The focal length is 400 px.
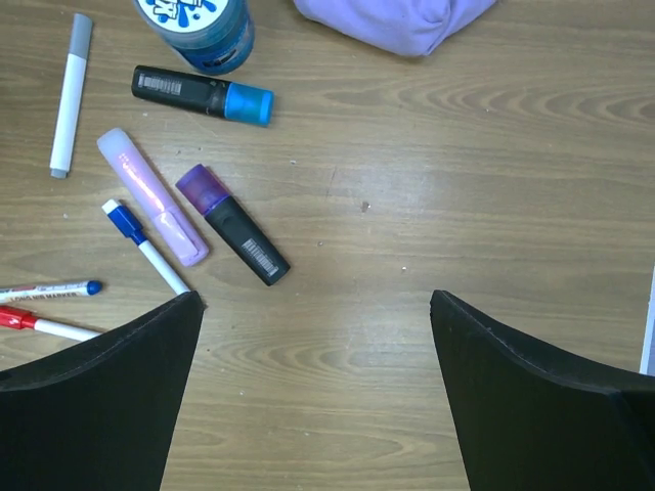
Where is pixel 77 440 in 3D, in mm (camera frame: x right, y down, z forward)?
(-49, 37, 77)

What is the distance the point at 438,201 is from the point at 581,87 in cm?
14.5

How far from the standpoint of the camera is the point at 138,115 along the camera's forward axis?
31.1 cm

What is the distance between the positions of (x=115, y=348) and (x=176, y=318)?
0.033 metres

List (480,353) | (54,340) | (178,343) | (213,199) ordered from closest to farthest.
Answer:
1. (480,353)
2. (178,343)
3. (213,199)
4. (54,340)

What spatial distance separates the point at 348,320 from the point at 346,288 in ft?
0.086

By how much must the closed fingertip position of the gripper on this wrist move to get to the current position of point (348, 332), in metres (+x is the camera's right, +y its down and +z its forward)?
(0.021, 0.050, 0.180)

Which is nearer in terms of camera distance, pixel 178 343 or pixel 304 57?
pixel 178 343

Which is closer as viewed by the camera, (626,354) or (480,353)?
(480,353)

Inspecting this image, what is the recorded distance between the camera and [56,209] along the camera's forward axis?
0.316 meters

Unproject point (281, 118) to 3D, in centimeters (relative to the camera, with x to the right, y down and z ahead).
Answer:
(-3.8, -10.1, 31.4)

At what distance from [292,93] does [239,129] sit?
49 mm

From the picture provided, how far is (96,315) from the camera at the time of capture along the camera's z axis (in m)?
0.324

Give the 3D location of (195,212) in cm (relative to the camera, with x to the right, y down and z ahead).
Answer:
(-10.6, -2.8, 31.8)

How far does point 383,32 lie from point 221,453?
0.356m

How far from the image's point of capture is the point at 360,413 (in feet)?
1.100

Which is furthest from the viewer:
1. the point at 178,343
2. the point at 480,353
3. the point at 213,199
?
the point at 213,199

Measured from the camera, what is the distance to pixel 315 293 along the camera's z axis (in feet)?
1.070

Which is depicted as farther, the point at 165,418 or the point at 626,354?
the point at 626,354

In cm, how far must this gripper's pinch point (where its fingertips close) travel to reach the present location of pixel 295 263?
17.6

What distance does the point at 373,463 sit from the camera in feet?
1.113

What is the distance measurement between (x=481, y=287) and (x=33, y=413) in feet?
1.033

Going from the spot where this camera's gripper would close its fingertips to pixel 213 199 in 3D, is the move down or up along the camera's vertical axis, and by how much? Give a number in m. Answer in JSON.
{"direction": "up", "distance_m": 0.056}

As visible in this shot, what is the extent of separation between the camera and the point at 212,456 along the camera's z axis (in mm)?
336

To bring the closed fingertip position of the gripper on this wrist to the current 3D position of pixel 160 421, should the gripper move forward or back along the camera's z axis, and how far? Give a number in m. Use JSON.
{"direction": "back", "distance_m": 0.036}

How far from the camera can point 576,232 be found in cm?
32.7

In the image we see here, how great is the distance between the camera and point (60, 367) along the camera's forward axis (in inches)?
3.16
